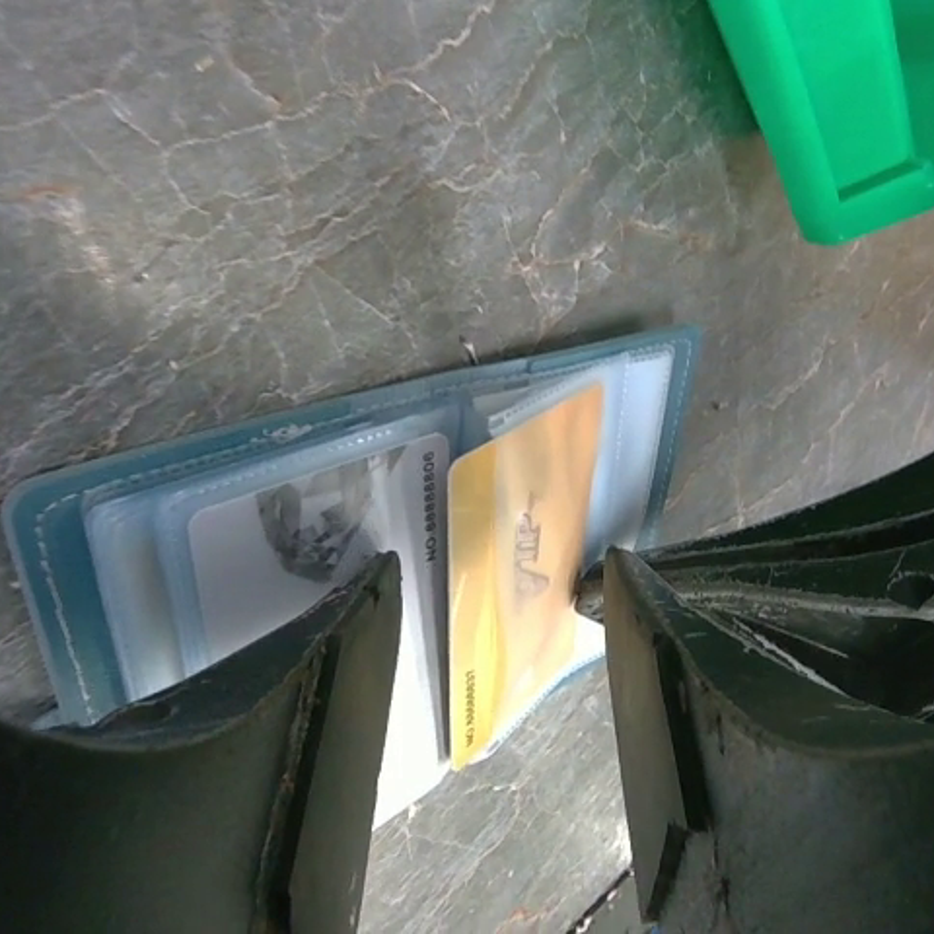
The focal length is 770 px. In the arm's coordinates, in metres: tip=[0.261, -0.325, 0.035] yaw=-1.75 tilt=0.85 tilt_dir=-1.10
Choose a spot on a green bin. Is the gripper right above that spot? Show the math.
Green bin: pixel (896, 106)
Spot straight below the gripper: (455, 546)
Error right in the picture ≈ 0.097 m
Error up in the picture ≈ 0.085 m
Picture right, in the arm's axes = (cos(yaw), sin(yaw)) = (cos(-1.75), sin(-1.75)) = (-0.178, -0.984)
Picture up, in the arm's axes = (-sin(yaw), cos(yaw)) = (0.984, -0.178)
Move = error right × picture right + error up × picture up = 0.097 × (-0.178, -0.984) + 0.085 × (0.984, -0.178) = (0.066, -0.111) m
Target = tip + move = (0.261, -0.325) + (0.066, -0.111) = (0.327, -0.436) m
Distance to move = √(0.066² + (-0.111)²) = 0.129 m
Lined up (within 0.02 m)? 0.129 ≥ 0.02, so no
